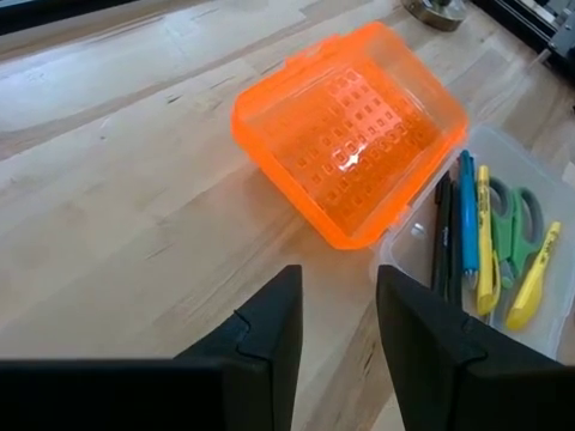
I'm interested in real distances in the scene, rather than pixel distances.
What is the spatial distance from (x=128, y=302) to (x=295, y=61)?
0.221 m

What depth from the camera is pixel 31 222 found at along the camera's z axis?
0.231 m

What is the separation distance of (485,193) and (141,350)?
0.978 ft

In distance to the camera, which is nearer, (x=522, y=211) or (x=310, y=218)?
(x=310, y=218)

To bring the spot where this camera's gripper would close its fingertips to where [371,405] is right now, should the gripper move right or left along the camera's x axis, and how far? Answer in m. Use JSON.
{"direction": "right", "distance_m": 0.035}

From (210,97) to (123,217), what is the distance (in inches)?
5.12

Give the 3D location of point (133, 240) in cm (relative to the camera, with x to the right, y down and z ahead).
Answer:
(-9.4, 1.5, 24.3)

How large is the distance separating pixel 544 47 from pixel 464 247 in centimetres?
46.4

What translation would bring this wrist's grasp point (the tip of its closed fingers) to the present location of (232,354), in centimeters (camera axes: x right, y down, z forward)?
(-2.5, 0.1, -4.8)

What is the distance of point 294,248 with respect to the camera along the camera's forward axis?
272 millimetres

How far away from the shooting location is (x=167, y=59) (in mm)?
333

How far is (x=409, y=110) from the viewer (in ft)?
1.261

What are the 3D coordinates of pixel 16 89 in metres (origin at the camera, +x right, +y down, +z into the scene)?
(-0.185, -0.086, 0.275)

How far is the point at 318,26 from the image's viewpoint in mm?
430

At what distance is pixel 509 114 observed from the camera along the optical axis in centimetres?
45.9

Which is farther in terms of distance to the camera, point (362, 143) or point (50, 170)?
point (362, 143)

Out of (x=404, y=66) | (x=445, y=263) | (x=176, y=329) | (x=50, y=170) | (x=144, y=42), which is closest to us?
(x=176, y=329)

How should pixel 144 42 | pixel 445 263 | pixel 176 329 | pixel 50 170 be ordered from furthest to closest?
1. pixel 144 42
2. pixel 445 263
3. pixel 50 170
4. pixel 176 329

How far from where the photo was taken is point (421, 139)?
1.221 ft

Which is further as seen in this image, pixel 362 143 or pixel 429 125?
pixel 429 125

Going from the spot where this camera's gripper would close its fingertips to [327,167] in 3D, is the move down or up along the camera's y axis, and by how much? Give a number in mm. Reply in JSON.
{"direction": "up", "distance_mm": 60}

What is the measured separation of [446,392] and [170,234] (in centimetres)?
21.5

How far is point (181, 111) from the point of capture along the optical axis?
0.308 metres

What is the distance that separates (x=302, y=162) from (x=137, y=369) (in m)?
0.277

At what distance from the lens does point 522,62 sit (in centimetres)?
54.7

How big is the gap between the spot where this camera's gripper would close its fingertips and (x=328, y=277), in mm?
162

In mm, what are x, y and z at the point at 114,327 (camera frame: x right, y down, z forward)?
(-94, 61, 214)
